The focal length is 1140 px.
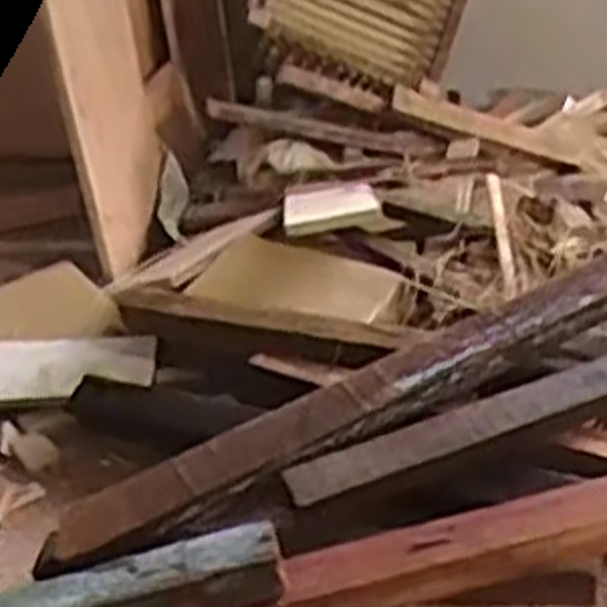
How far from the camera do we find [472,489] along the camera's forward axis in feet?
3.57

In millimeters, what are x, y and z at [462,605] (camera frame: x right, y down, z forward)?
(144, 274, 1009)

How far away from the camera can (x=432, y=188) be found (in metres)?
1.57

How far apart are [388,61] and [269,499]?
2.935 ft

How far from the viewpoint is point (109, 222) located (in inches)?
62.35

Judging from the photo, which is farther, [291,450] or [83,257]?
[83,257]

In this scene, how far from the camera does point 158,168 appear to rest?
1.76m

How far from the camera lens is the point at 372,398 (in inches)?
44.11

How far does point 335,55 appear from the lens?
1.74m

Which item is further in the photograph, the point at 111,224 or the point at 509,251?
the point at 111,224

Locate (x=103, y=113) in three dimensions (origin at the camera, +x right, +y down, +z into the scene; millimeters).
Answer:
(-265, -251, 1579)

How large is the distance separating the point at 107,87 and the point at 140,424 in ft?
1.78

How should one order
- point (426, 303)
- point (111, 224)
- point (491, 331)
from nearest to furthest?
point (491, 331) < point (426, 303) < point (111, 224)

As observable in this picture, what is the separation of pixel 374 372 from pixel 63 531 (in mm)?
330

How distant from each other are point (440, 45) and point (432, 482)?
0.90 meters

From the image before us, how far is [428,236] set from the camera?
4.717 feet

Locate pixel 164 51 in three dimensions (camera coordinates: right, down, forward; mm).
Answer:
(-214, -390, 1837)

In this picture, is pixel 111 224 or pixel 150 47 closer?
pixel 111 224

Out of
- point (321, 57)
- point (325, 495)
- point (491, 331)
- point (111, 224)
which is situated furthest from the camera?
point (321, 57)

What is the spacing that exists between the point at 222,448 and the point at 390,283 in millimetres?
374

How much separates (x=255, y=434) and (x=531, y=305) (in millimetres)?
317

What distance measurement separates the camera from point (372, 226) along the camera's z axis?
4.722ft

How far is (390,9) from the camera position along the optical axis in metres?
1.76
